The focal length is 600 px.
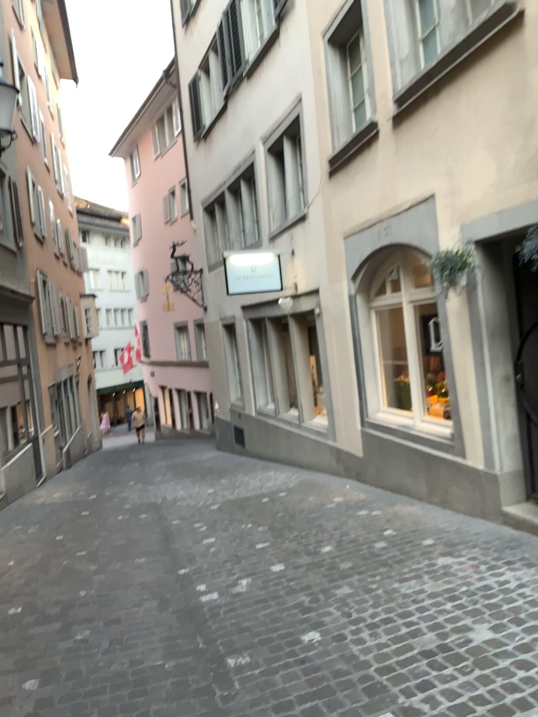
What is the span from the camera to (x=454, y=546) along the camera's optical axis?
4.18 metres

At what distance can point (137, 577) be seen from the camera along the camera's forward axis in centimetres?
450

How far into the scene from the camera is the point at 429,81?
4605mm

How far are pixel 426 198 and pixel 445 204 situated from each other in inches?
9.2

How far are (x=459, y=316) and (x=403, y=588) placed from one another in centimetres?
212

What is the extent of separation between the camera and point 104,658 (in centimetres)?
327

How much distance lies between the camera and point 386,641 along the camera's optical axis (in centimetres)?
301

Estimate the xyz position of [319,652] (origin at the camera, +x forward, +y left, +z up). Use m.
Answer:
(3.01, -0.25, -1.48)

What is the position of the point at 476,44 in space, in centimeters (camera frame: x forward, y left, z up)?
(413, -141, 214)

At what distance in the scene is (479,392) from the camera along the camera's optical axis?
4.58 m

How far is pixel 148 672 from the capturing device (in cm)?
307

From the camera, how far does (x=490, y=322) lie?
454cm

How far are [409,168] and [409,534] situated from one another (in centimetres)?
292

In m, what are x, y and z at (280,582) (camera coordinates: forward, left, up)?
(4.07, -0.07, -1.53)

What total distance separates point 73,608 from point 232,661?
1.47 metres

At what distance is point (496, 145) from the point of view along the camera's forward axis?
13.4ft
